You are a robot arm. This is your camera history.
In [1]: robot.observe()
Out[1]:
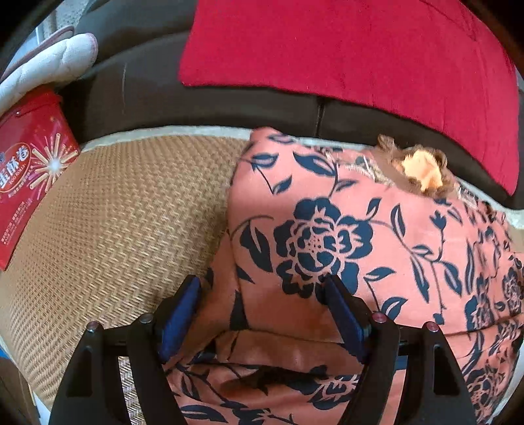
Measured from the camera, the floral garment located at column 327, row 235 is 4.6 in away.
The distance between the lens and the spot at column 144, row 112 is 7.8 in.
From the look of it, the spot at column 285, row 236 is 4.6 in from the camera.
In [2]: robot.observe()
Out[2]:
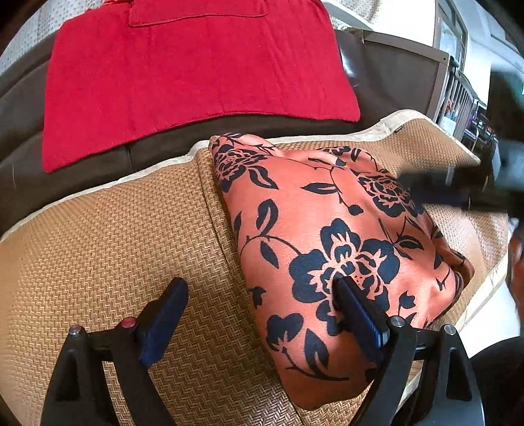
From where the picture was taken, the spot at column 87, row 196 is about 10.3 in away.
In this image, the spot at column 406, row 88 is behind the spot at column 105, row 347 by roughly 20.9 in.
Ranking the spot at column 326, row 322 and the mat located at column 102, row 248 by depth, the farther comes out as the mat located at column 102, row 248.
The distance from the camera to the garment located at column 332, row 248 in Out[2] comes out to 5.0 in.
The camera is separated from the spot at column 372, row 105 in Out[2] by 23.1 in.
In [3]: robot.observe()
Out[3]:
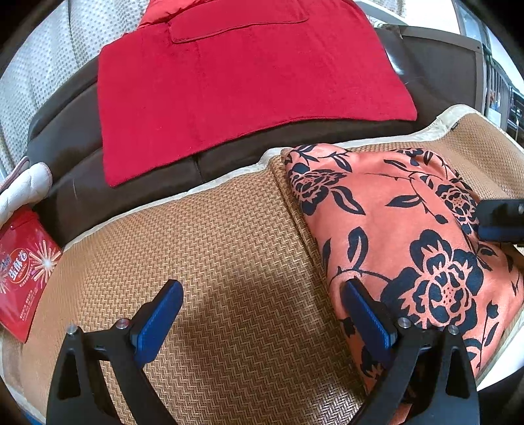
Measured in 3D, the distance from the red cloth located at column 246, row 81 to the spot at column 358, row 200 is 15.1 in.
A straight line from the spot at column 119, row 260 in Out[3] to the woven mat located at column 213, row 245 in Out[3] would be 6.3 in long.
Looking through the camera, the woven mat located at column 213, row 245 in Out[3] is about 9.4 in away.
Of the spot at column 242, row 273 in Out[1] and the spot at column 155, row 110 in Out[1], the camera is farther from the spot at column 155, row 110 in Out[1].
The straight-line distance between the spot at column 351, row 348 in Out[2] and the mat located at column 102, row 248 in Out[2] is 10.5 in.
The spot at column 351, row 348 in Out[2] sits 3.4 in from the camera.
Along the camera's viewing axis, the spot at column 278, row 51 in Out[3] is 13.8 in out.
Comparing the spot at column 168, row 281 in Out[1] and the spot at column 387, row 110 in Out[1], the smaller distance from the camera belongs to the spot at column 168, row 281 in Out[1].
